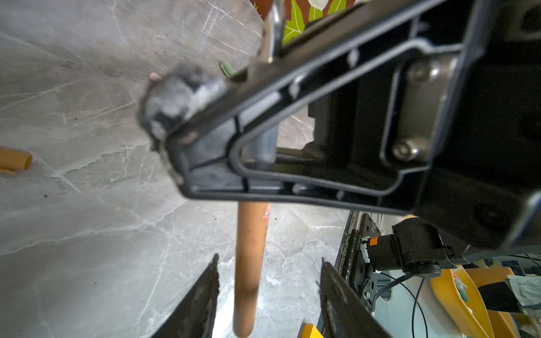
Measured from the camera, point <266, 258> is 26 cm away.
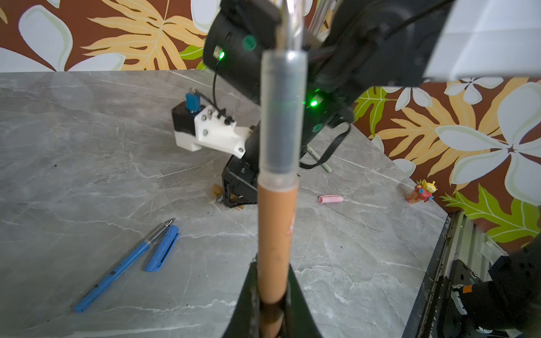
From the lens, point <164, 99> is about 43 cm away.
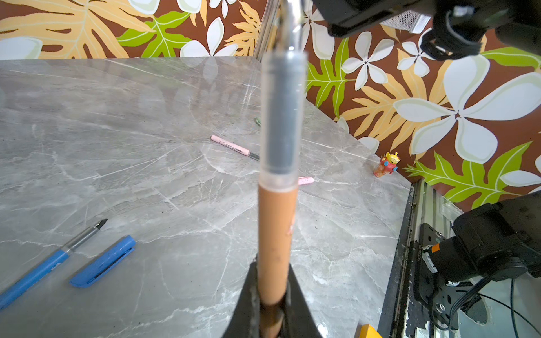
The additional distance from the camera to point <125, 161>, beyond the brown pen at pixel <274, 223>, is 23 cm.
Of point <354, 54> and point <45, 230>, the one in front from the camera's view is point <45, 230>.
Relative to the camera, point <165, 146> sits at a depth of 33 cm.
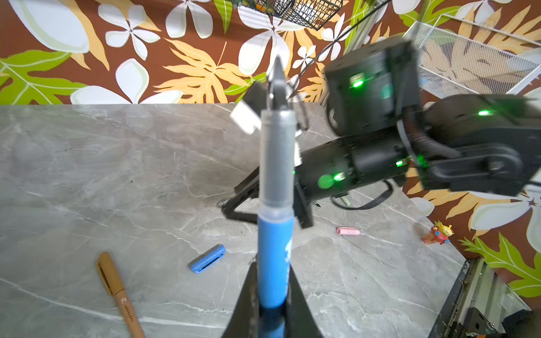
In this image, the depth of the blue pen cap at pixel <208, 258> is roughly 31 cm.
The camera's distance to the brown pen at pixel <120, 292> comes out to 25 cm.
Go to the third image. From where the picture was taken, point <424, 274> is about 35 cm away.
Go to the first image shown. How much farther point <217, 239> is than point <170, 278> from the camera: 4 cm.
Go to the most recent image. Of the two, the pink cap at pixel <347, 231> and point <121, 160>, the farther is the pink cap at pixel <347, 231>.
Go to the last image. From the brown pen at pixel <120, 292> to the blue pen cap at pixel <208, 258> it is 11 cm.
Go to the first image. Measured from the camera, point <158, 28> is 30 cm away.
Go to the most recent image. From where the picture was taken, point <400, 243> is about 49 cm away.
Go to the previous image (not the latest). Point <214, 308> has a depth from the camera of 22 cm.
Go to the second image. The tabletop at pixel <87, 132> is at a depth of 32 cm.
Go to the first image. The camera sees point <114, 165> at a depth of 19 cm.
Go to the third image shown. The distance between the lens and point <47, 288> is 18 cm.
